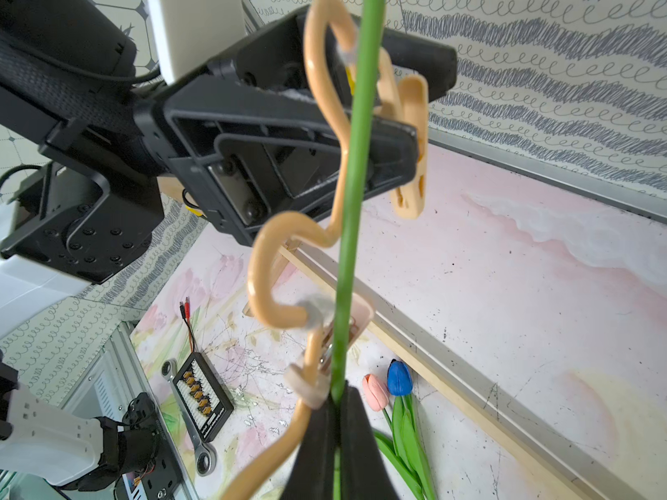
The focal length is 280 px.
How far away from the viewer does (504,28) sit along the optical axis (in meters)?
0.31

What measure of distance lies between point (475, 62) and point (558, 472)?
456 millimetres

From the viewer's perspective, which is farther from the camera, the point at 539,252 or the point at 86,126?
the point at 539,252

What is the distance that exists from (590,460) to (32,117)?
52.9cm

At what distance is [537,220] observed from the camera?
0.40 metres

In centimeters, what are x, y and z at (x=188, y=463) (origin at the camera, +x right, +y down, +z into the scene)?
(-25.8, 35.5, 50.6)

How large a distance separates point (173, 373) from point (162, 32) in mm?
617

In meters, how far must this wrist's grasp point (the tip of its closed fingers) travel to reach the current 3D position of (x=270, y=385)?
0.44

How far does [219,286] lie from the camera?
61.5cm

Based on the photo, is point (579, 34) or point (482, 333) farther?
point (482, 333)

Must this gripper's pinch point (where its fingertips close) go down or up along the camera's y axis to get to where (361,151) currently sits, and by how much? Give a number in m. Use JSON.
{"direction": "up", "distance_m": 0.070}

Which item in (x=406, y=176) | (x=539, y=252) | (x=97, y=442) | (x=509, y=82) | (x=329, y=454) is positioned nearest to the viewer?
(x=329, y=454)

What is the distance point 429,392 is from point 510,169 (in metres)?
0.34

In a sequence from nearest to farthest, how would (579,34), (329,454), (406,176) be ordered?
1. (329,454)
2. (406,176)
3. (579,34)

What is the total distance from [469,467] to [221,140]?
1.397 ft

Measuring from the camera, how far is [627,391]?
30.6 centimetres

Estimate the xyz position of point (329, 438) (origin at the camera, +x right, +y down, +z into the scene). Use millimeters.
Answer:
(-1, 45, 73)

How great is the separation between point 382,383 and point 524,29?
427mm

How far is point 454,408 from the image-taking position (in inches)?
14.48

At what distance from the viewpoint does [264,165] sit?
0.12m

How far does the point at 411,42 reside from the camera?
0.12 m

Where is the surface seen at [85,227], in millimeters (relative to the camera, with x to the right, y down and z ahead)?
(-153, -13, 172)

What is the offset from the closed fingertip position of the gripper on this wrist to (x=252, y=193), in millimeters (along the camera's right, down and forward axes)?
(-35, -72, 24)

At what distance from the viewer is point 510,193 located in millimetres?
421

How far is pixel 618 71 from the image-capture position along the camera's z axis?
0.27 meters

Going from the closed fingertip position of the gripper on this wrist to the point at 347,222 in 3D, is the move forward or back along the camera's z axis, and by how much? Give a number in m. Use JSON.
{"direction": "back", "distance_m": 0.026}

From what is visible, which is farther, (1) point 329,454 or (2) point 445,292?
(2) point 445,292
